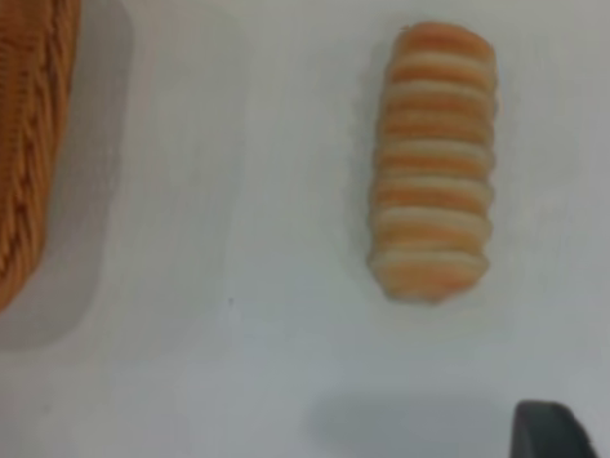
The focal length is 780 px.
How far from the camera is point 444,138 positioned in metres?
0.39

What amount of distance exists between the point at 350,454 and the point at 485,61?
0.698ft

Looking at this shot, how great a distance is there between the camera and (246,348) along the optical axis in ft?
1.32

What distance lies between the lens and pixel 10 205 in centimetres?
31.9

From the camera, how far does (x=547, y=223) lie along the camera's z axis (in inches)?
16.74

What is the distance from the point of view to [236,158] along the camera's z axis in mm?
426

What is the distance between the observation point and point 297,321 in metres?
0.41

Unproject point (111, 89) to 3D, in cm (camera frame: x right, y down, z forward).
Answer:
(-10.5, -7.5, 43.2)

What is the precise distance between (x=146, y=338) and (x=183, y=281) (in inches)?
1.36

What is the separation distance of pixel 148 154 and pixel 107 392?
5.00 inches

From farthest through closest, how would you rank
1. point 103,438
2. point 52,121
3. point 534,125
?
point 534,125, point 103,438, point 52,121

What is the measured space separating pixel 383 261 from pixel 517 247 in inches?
3.28

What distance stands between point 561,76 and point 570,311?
13.4 centimetres

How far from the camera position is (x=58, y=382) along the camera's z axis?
0.39 m

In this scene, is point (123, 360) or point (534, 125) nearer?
point (123, 360)

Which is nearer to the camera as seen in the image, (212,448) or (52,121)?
(52,121)

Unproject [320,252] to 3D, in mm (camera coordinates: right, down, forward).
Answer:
(8, 12, 416)

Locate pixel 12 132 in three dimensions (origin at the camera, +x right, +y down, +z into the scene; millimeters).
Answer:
(-150, -49, 410)

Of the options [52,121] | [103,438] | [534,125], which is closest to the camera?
[52,121]

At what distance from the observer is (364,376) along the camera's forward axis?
401 mm

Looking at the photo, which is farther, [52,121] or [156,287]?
[156,287]

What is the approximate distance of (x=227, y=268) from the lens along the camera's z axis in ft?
1.35

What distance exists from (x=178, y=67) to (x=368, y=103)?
0.11 metres
